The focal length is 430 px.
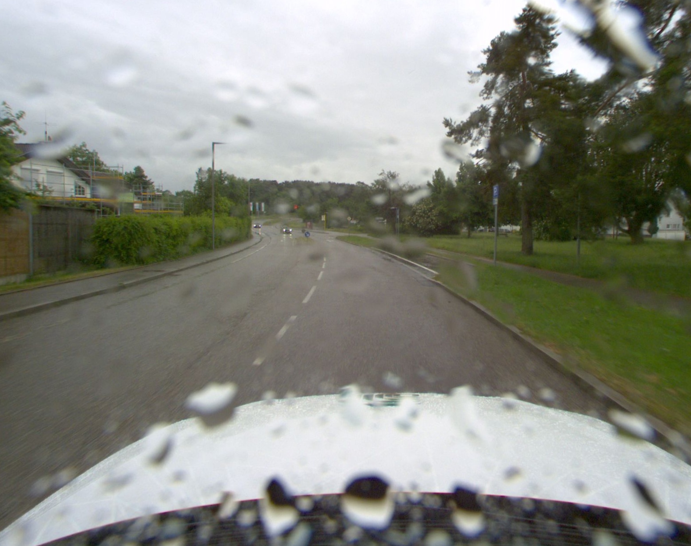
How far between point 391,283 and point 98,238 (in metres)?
13.0

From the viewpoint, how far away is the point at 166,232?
22.6 meters

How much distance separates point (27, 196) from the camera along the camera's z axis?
1411cm

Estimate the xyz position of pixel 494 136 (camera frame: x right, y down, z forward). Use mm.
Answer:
(8019, -7203, 21954)

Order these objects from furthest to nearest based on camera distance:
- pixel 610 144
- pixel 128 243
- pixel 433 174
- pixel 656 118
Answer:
pixel 433 174
pixel 128 243
pixel 610 144
pixel 656 118

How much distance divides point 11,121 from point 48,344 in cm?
1003

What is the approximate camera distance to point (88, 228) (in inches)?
769

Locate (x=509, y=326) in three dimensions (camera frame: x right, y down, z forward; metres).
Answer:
(2.49, 0.78, 6.42)

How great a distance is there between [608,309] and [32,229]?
17376 mm

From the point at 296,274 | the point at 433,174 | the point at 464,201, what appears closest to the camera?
the point at 296,274

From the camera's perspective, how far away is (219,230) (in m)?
36.7

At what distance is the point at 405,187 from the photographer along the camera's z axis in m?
55.6

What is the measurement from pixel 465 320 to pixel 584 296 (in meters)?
3.27

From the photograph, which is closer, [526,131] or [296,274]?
[296,274]

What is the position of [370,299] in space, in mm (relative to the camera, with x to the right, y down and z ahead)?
(602, 570, 9723)

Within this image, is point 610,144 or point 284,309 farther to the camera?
point 610,144

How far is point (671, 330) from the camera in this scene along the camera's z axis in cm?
549

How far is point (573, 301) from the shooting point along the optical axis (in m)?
8.30

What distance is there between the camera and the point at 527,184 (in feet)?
46.0

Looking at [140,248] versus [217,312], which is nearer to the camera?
[217,312]

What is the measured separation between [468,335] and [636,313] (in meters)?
2.91

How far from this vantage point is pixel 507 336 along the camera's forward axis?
6.19 meters

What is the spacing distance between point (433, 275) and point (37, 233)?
1370 centimetres
